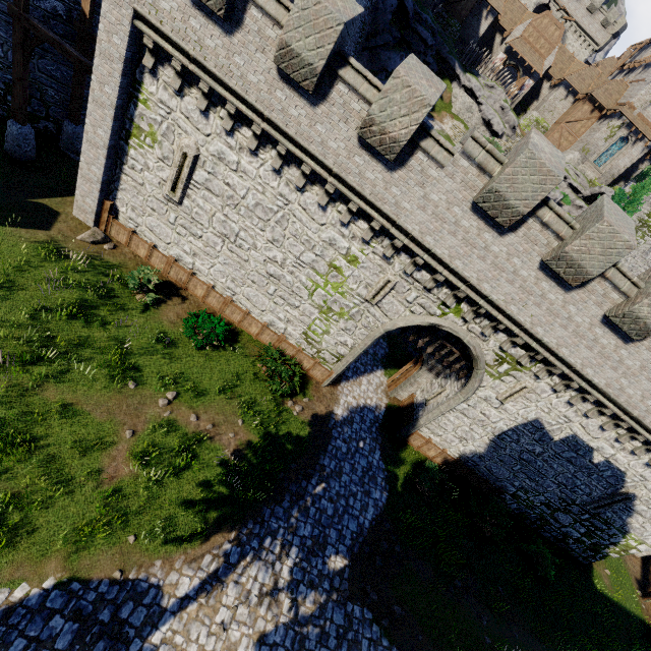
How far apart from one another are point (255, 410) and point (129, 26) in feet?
43.6

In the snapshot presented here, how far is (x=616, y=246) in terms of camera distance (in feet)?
30.7

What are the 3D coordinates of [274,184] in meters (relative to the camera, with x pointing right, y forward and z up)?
(-1.86, 11.79, 5.10)

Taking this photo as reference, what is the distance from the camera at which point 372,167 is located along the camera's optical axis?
10.3m

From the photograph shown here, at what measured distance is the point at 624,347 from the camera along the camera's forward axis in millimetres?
11375

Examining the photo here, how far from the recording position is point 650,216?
2911cm

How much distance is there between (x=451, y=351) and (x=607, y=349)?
6248mm

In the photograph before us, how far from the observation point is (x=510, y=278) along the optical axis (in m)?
11.0

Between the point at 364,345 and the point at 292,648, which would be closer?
the point at 292,648

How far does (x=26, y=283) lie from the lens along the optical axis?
11.1 meters

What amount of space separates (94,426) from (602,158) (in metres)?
57.0

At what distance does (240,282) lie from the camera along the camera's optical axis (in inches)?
568

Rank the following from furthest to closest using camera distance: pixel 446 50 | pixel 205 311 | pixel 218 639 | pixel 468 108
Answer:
pixel 468 108
pixel 446 50
pixel 205 311
pixel 218 639

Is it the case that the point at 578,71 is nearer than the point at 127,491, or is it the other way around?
the point at 127,491

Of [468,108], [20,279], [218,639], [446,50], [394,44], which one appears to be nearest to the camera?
[218,639]

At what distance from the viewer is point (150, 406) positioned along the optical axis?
36.1 ft

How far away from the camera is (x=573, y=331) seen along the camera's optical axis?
11500mm

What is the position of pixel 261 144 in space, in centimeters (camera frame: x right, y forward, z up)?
(-218, 1117, 620)

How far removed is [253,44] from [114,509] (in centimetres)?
1351

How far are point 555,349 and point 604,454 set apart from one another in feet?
23.0

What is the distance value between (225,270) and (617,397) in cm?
1654

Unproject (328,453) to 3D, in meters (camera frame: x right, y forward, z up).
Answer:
(0.11, 13.91, -5.45)

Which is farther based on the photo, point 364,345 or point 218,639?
point 364,345
